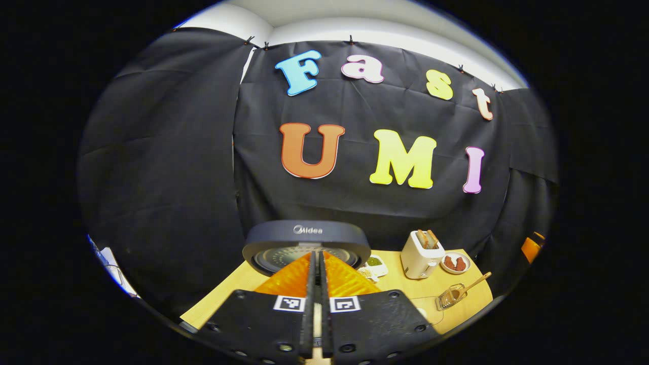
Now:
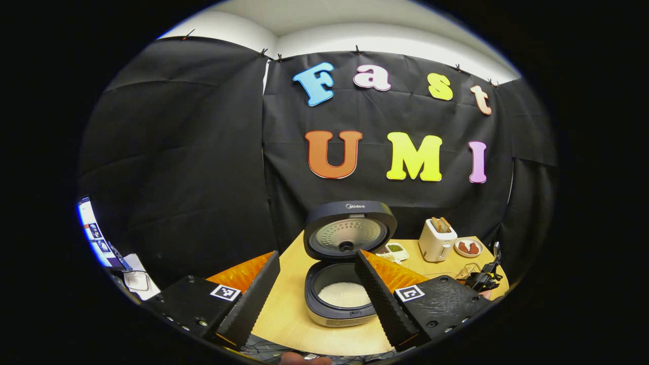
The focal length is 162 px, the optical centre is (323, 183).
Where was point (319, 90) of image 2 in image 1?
[302, 79]
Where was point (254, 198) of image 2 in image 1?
[221, 195]
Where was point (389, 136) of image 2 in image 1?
[376, 133]
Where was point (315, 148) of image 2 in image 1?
[290, 142]
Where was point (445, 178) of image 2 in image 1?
[436, 186]
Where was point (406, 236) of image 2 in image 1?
[387, 247]
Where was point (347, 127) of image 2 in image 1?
[328, 120]
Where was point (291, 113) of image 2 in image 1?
[268, 103]
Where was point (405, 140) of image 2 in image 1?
[395, 139]
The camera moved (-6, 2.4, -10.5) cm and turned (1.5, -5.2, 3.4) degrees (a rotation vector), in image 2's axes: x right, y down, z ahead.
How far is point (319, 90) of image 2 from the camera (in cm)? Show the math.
Match in image 1: (302, 79)
Lens distortion: too large to triangulate
Depth by eye ~ 79.7 cm
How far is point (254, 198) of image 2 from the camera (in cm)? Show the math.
Match in image 1: (221, 195)
Lens distortion: too large to triangulate
Depth by eye ~ 86.6 cm
